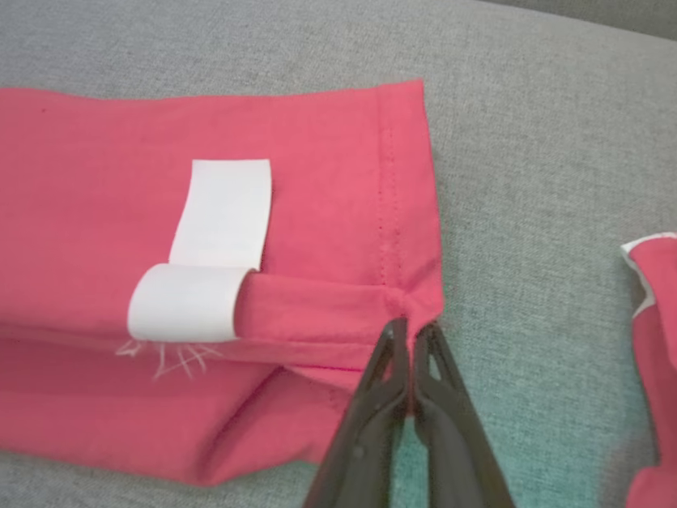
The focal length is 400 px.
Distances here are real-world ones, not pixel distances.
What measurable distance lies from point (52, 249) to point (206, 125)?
0.069 metres

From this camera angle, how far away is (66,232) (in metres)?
0.143

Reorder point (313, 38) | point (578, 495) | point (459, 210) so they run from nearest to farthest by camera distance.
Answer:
1. point (578, 495)
2. point (459, 210)
3. point (313, 38)

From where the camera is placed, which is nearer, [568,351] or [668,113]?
[568,351]

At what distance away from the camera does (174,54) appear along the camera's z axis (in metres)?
0.204

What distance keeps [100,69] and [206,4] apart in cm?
6.1

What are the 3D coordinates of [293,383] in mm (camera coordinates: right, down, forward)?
(-14, 39, 121)

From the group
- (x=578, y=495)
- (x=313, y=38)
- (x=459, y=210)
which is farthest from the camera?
(x=313, y=38)

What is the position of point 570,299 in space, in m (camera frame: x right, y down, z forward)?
(0.082, 0.016, 0.130)

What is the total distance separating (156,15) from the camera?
22.1 cm

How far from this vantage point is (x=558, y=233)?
0.466 ft

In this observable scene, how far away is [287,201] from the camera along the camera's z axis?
0.146 m

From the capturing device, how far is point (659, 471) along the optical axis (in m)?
0.089

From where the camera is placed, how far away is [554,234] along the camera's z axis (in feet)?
0.465

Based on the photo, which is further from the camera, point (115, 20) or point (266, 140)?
point (115, 20)

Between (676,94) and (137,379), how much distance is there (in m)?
0.253

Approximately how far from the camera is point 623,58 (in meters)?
0.189

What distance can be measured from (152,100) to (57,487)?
0.144 m

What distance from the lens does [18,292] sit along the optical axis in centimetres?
12.7

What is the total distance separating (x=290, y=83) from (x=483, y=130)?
86 mm

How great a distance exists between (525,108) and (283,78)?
107 mm

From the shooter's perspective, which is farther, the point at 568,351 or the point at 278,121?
the point at 278,121

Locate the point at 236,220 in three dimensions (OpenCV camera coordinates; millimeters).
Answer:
(-33, -11, 141)
